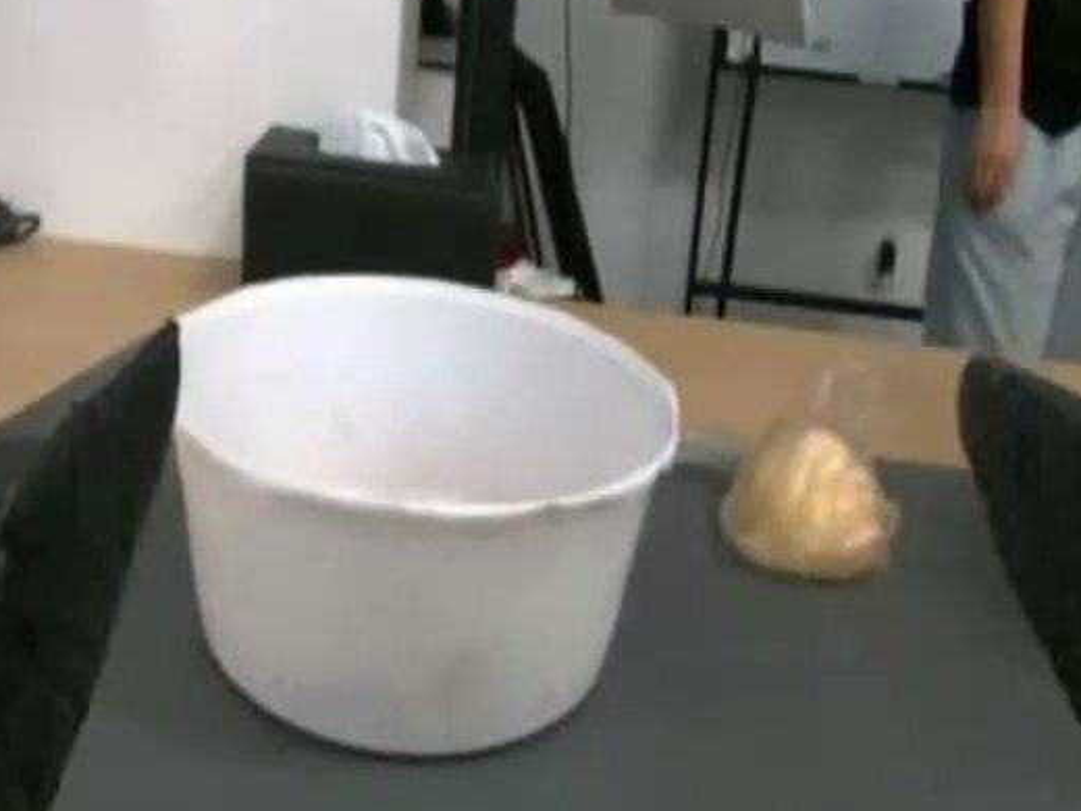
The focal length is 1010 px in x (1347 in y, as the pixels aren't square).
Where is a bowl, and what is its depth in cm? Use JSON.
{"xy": [423, 512], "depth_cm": 34.3}
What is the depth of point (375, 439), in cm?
54.5
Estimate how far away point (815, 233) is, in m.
3.169
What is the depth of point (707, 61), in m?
3.026
